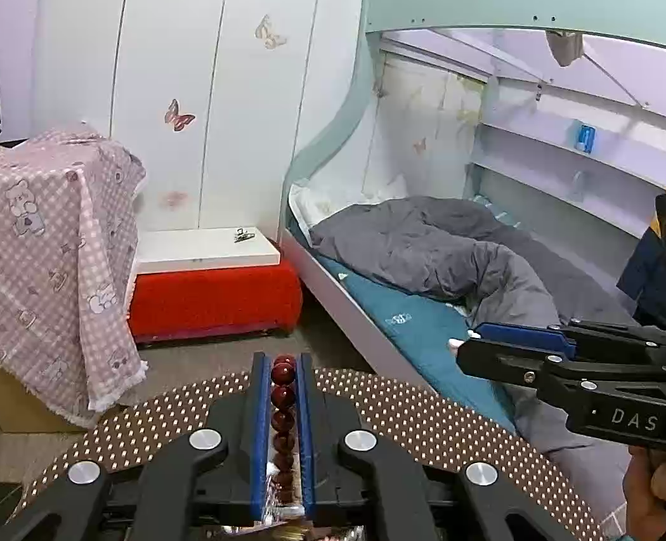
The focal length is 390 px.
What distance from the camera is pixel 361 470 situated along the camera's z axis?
2.86 inches

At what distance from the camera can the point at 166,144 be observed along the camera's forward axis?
1.407 m

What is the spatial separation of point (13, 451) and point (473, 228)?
1.911 m

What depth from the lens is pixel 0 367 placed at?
732 mm

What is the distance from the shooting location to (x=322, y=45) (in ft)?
4.939

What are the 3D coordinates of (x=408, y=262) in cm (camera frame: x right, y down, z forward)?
(26.2, -2.6, 133.9)

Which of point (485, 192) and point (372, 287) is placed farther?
point (485, 192)

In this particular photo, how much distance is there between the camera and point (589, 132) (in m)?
1.461

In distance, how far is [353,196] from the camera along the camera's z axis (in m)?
1.855

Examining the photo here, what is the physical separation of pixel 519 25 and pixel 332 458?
1197 millimetres

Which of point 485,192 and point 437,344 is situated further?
point 485,192

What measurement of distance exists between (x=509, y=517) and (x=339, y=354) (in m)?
1.609

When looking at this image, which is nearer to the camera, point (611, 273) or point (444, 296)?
point (444, 296)

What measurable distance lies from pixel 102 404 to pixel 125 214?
0.662m

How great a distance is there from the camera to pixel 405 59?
169.9cm

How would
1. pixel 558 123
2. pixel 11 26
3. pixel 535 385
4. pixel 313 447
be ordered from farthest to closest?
pixel 558 123, pixel 11 26, pixel 535 385, pixel 313 447

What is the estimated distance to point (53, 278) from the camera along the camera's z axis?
0.735m

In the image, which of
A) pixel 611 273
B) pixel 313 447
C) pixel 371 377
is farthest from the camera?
pixel 611 273

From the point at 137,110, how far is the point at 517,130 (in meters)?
1.812

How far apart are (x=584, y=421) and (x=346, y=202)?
1.717m

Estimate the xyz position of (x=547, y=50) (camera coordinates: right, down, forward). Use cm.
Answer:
(117.1, -113.3, 160.1)

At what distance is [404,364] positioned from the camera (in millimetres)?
1046

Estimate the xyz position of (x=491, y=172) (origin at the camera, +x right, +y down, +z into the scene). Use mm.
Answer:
(933, -562, 2107)
